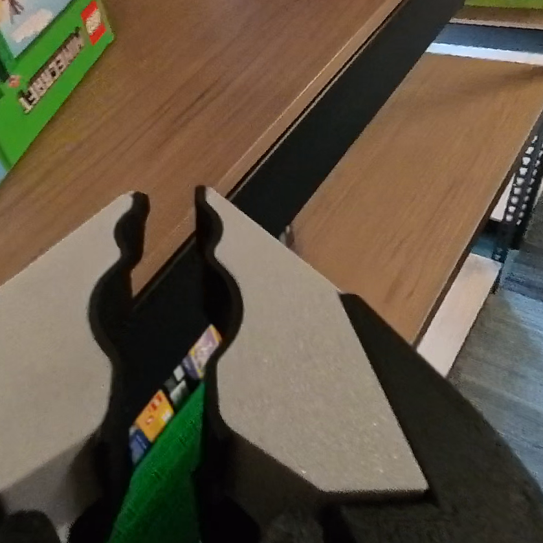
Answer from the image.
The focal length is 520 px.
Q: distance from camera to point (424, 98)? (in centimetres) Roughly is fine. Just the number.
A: 108
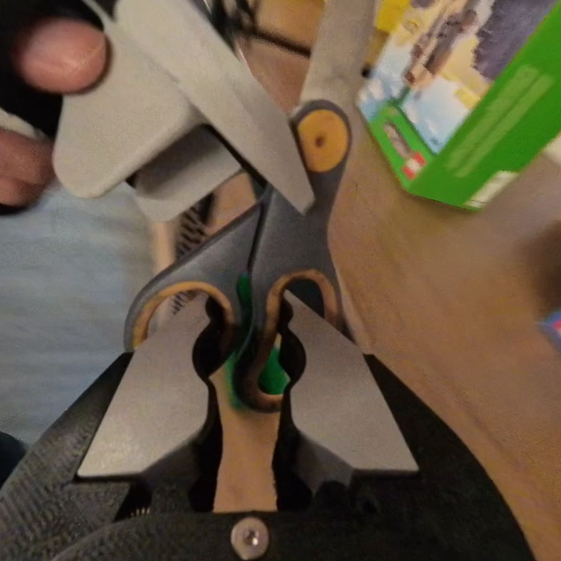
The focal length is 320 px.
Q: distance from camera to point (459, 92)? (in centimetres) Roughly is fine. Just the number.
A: 29
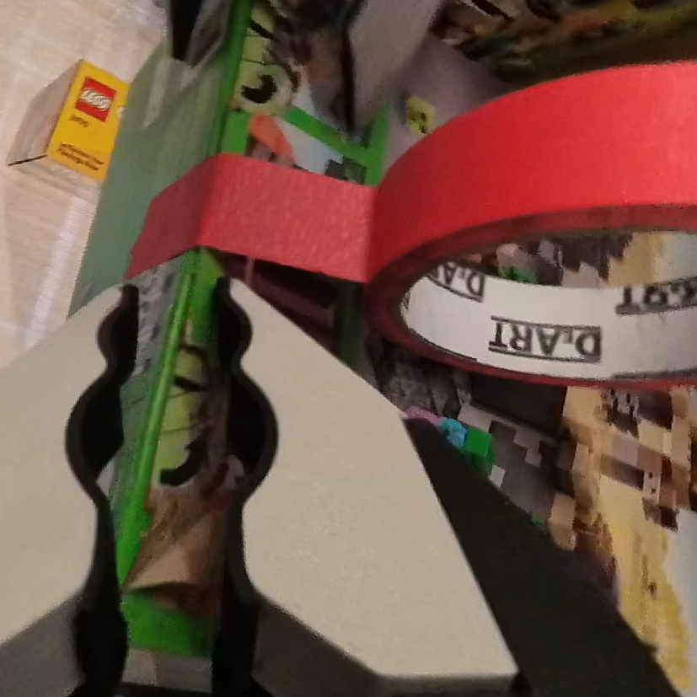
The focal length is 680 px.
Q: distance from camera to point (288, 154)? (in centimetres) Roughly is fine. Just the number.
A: 18
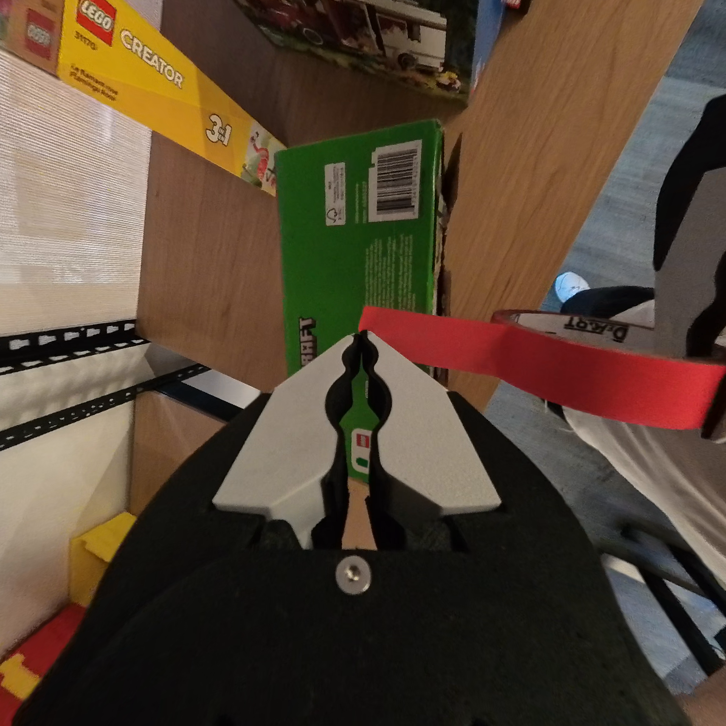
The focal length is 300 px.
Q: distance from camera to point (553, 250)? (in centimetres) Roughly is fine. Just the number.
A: 36
